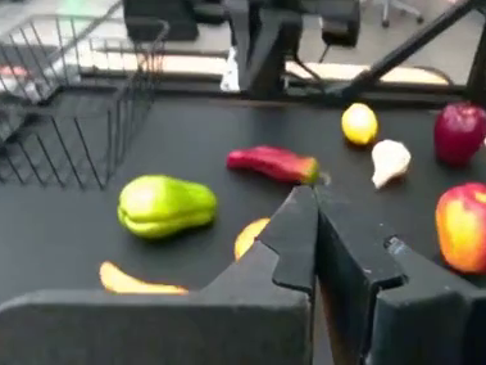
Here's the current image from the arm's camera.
**what is distance of the chili at pixel (271,166) to the camera
I need it in centimetres. A rough figure will do. Format: JSON**
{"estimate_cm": 53}

**For the next grasp on the chili at pixel (271,166), shift left or shift right? Format: JSON**
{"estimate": "left"}

